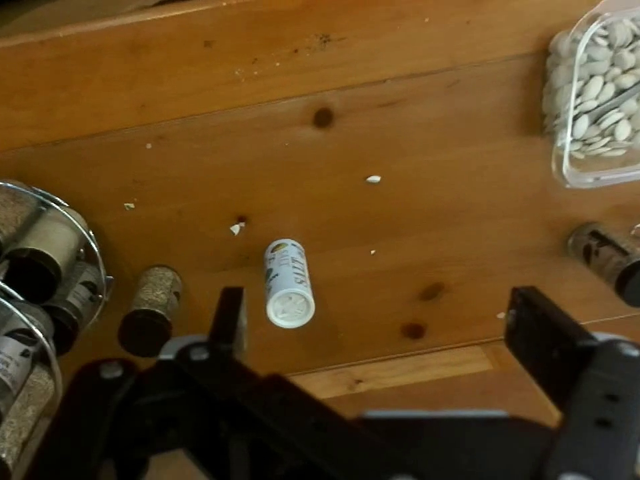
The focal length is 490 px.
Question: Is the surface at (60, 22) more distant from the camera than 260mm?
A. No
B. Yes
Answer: B

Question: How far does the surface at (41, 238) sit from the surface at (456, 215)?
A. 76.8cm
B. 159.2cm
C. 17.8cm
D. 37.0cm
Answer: D

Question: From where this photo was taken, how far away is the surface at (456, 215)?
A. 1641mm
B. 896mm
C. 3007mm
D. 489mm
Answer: D

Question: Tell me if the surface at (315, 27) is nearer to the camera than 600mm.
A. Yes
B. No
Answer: A

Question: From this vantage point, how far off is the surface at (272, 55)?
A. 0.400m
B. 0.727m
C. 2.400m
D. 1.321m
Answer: A

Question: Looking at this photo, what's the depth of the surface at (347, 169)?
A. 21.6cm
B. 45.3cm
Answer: B

